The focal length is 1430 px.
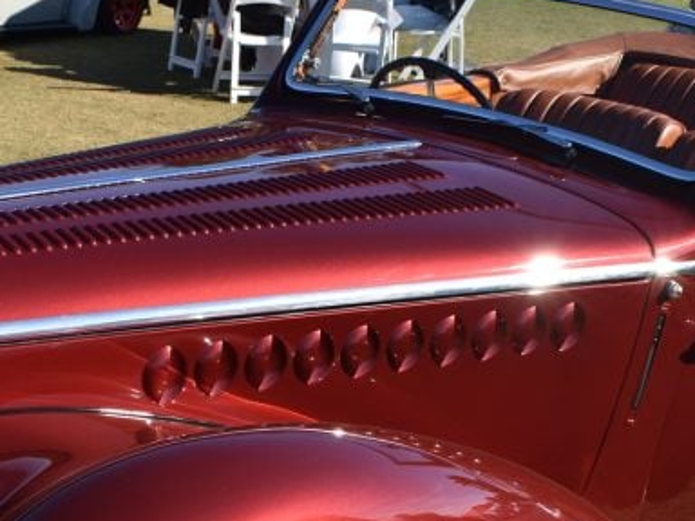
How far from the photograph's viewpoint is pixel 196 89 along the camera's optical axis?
11160mm

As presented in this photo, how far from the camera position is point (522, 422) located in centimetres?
324

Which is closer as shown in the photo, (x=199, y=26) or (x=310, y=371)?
(x=310, y=371)

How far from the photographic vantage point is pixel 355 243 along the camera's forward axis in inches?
120

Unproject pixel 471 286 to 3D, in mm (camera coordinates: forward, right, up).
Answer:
(3087, 262, -58)

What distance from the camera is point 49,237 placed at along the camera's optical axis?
2817 millimetres

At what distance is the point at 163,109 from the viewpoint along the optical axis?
10298 mm

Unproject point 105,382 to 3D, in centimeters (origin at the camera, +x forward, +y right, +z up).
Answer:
(268, -46, -23)

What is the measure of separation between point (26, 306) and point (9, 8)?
1005 cm

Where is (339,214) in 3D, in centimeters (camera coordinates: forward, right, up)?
(314, -2, 10)

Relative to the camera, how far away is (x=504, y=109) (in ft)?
13.2

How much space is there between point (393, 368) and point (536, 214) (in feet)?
1.82

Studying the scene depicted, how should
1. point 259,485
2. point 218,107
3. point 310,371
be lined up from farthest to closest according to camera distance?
point 218,107 > point 310,371 > point 259,485

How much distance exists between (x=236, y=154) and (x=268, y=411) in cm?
90

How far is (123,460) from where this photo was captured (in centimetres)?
230

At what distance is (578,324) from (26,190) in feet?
4.12

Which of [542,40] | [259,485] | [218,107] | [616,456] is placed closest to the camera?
[259,485]

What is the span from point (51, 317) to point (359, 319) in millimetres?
658

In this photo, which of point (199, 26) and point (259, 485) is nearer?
point (259, 485)

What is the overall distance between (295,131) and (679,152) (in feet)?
3.23

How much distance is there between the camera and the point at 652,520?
359 centimetres

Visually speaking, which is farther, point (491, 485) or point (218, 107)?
point (218, 107)

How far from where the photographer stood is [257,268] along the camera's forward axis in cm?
288
